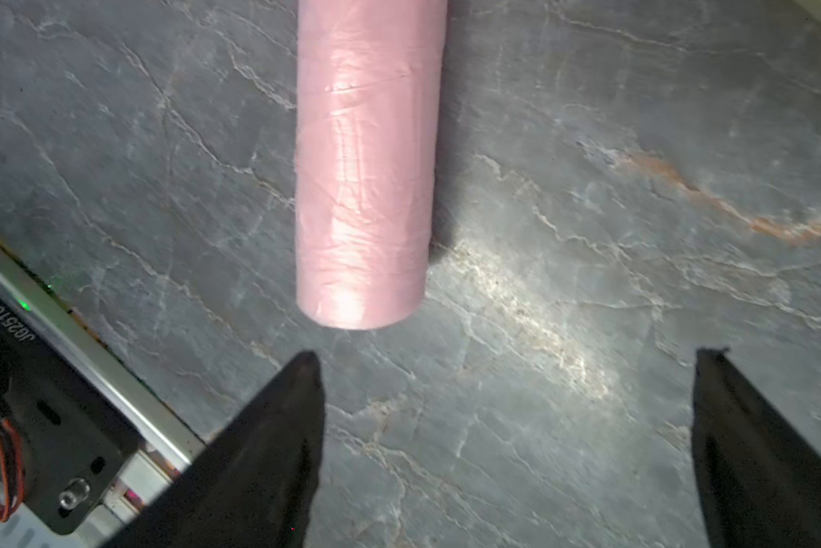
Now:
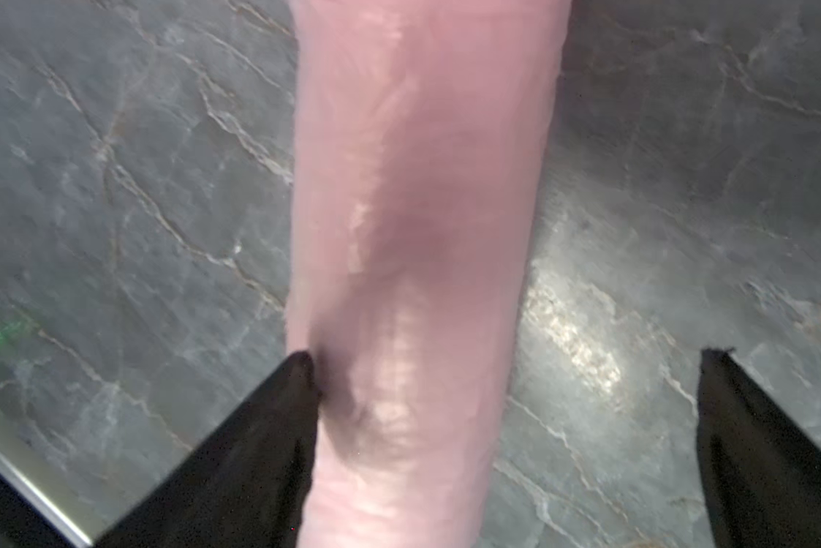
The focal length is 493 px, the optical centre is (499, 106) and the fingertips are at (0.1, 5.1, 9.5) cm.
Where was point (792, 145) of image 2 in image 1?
[591, 50]
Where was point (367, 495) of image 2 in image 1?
[348, 254]
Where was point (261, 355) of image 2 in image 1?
[271, 237]
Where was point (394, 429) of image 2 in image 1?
[362, 207]
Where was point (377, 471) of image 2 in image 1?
[354, 237]
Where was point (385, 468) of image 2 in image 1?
[359, 233]
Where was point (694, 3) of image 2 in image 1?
out of view
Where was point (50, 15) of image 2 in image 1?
[130, 12]
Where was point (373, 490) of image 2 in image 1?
[352, 250]
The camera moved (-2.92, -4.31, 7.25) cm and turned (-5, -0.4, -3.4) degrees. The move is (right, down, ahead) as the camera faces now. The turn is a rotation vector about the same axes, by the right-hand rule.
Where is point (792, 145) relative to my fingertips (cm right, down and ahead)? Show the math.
Same point in image 1: (591, 50)
Lens distortion: small
Corrected for the turn = (591, 50) rotated by (5, 0.4, 3.4) degrees = (600, 12)
Shift in x = 600 - 792 = -192 px
Pixels from centre = 600 - 499 = 101 px
Depth = (focal length * move right - pixels from centre * move ahead) / shift = (493 * (-2.92) - 101 * 7.25) / (-192) = (-1439.56 - 732.25) / (-192) = -2171.81 / (-192) = 11.3 cm
Right of the camera = (x - centre x) * depth / focal length = (792 - 499) * 11.3 / 493 = 6.7 cm
Down from the camera = (y - centre y) * depth / focal length = (145 - 106) * 11.3 / 493 = 0.9 cm
From the fingertips = (right, down, depth) - fingertips = (6.7, 0.9, 11.3) - (0.1, 5.1, 9.5) = (6.6, -4.2, 1.8) cm
Would closing now pinch that exact spot? no
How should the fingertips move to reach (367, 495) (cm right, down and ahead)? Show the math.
Same point in image 1: (348, 254)
Lens distortion: small
Corrected for the turn = (348, 254) rotated by (5, 0.4, 3.4) degrees = (348, 199)
Shift in y = 199 - 495 = -296 px
Pixels from centre = 199 - 106 = 93 px
Depth = (focal length * move down - pixels from centre * move ahead) / shift = (493 * (-4.31) - 93 * 7.25) / (-296) = (-2124.83 - 674.25) / (-296) = -2799.08 / (-296) = 9.5 cm
Right of the camera ≈ -2.5 cm
Down from the camera ≈ 7.1 cm
From the fingertips = (right, down, depth) - fingertips = (-2.5, 7.1, 9.5) - (0.1, 5.1, 9.5) = (-2.6, 2.0, 0.0) cm
Would closing now pinch that exact spot? maybe
